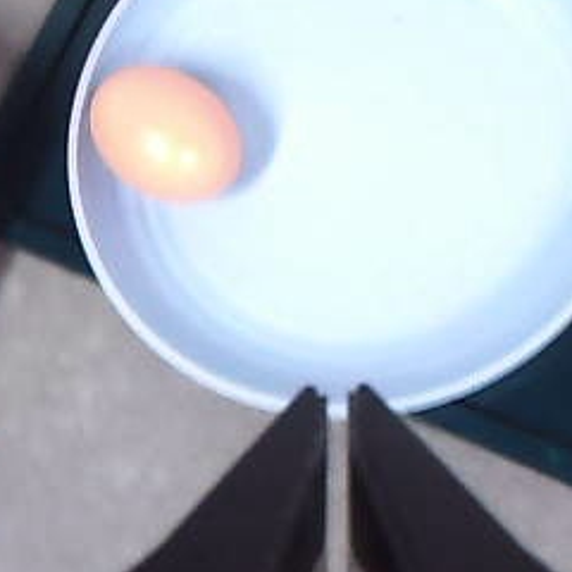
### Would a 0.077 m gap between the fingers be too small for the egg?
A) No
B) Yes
A) No

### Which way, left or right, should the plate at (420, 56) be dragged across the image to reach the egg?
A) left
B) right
A) left

